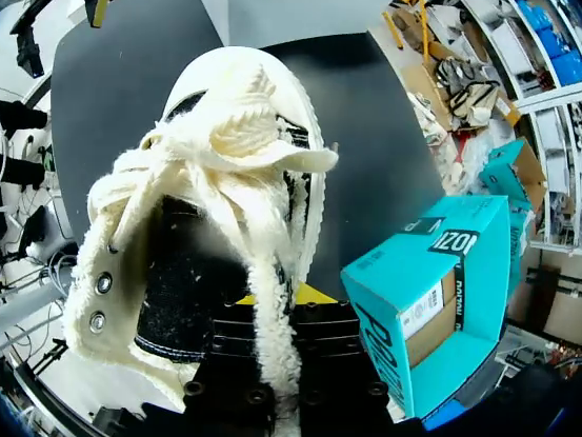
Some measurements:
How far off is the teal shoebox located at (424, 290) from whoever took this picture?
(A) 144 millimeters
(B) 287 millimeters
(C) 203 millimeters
C
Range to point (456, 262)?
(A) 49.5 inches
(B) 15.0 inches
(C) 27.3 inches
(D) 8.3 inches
D
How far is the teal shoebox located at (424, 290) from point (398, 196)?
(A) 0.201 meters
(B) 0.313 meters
A
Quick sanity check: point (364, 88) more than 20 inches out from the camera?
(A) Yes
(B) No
B
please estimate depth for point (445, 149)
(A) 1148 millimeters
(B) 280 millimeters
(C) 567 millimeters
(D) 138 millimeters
A
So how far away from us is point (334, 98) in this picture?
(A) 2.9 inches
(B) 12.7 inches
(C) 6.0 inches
B
